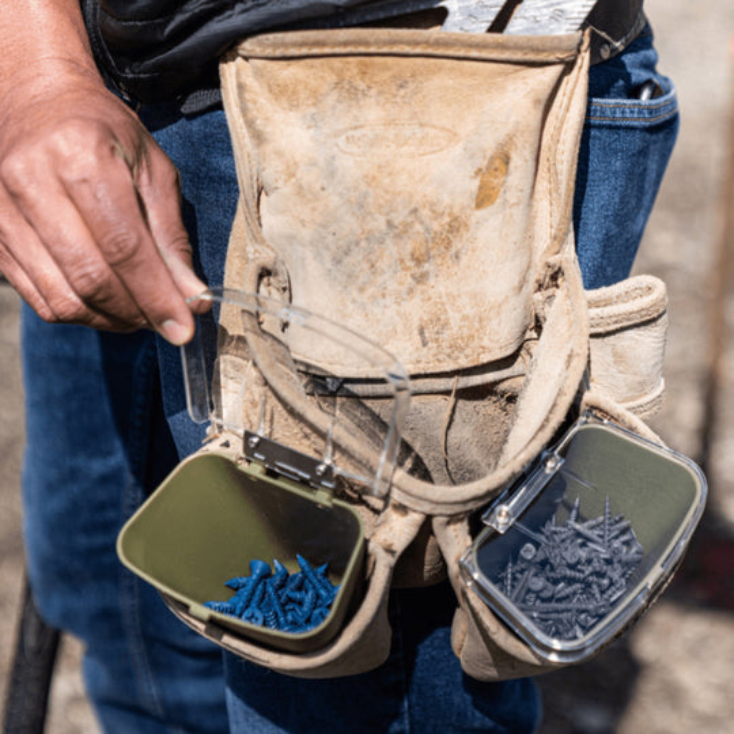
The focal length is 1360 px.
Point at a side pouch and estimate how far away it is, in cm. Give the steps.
Location: (630, 343)
Endpoints: (627, 279), (632, 412)
Span in pixels = √((632 - 627)² + (412 - 279)²) = 133 px
Actual span ≈ 6.1 cm
Depth = focal length · actual span / span in pixels = 1360 · 6.1 / 133 = 62.4 cm
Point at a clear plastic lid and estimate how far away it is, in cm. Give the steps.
Location: (586, 537)
Endpoints: (507, 621), (668, 450)
Span in pixels = √((668 - 507)² + (621 - 450)²) = 235 px
Actual span ≈ 10.3 cm
Depth = focal length · actual span / span in pixels = 1360 · 10.3 / 235 = 59.6 cm
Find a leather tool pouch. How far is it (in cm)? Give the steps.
Location: (427, 284)
Endpoints: (405, 34), (476, 676)
Span in pixels = √((476 - 405)² + (676 - 34)²) = 646 px
Actual span ≈ 27.4 cm
Depth = focal length · actual span / span in pixels = 1360 · 27.4 / 646 = 57.7 cm
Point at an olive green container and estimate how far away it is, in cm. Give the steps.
Location: (239, 534)
Endpoints: (128, 521), (362, 564)
Span in pixels = √((362 - 128)² + (564 - 521)²) = 238 px
Actual span ≈ 10.6 cm
Depth = focal length · actual span / span in pixels = 1360 · 10.6 / 238 = 60.6 cm
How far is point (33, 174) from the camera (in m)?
0.54
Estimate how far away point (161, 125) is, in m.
0.62
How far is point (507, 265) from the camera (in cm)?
58.5
